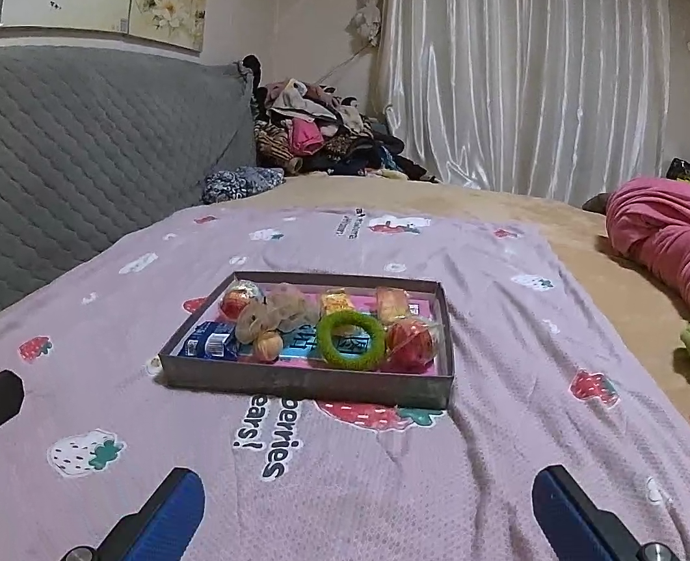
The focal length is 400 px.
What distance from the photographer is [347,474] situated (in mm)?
267

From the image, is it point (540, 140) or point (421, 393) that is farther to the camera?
point (540, 140)

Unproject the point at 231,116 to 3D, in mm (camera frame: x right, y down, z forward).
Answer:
(-490, -730, 1596)

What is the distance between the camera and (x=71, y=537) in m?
0.191

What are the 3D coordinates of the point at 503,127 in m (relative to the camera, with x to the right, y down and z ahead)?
(1.023, -1.066, 2.410)

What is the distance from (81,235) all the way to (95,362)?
566mm

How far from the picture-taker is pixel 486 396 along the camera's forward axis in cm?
35.7

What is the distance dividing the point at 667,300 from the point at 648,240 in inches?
6.92

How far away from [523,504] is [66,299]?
69.7cm

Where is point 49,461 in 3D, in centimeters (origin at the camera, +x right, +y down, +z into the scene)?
(-26.8, 14.2, 25.6)

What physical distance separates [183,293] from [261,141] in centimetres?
147.3

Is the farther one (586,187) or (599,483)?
(586,187)

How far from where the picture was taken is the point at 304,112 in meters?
1.969

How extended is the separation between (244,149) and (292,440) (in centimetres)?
163.4

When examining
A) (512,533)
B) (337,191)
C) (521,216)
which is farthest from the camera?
(337,191)

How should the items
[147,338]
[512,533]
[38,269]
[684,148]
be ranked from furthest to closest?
[684,148] → [38,269] → [147,338] → [512,533]

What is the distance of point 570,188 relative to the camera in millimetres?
2503

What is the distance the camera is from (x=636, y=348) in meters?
0.450

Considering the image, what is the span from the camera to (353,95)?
2.583m

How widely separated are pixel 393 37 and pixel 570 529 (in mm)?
2848

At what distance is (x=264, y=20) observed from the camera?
2285mm

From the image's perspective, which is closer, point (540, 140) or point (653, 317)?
point (653, 317)

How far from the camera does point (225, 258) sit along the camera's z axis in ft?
2.308
